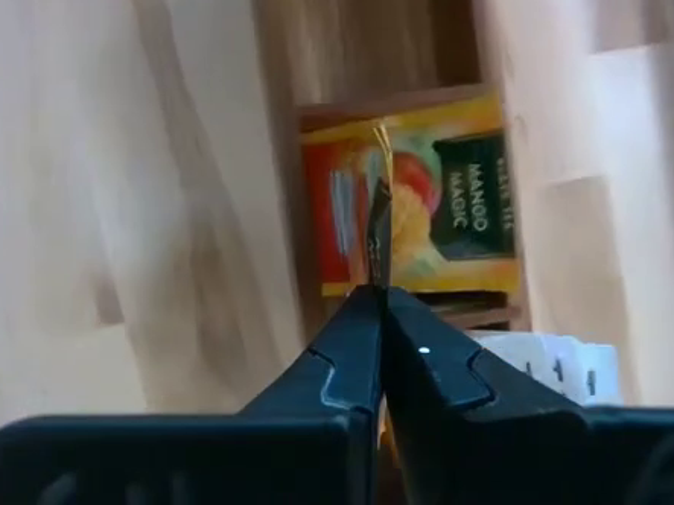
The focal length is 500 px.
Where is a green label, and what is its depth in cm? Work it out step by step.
Pixel: (473, 215)
Edges: (472, 136), (472, 257)
Span in pixels = 257 - 136 = 121 px
Real span: about 4.2 cm
Depth = focal length * real span / span in pixels = 500 * 4.2 / 121 = 17.4 cm
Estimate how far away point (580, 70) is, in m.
0.22
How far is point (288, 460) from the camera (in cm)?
3.4
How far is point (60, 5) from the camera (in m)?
0.19
